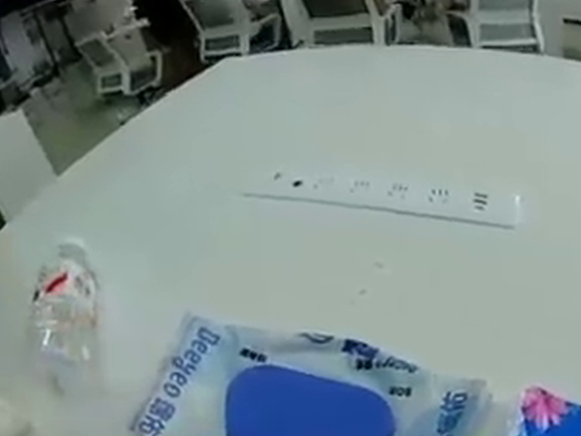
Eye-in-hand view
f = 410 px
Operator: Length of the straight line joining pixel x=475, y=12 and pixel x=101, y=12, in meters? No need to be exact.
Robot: Approximately 4.74 m.
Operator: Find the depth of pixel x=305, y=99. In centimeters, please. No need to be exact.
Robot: Approximately 67 cm.
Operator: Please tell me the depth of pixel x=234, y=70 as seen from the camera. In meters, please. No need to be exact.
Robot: Approximately 0.94 m.
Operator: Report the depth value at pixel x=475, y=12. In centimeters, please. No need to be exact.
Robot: Approximately 186 cm.
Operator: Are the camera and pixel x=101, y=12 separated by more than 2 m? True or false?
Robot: True.
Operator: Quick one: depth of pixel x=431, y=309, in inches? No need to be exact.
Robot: Approximately 11 in.
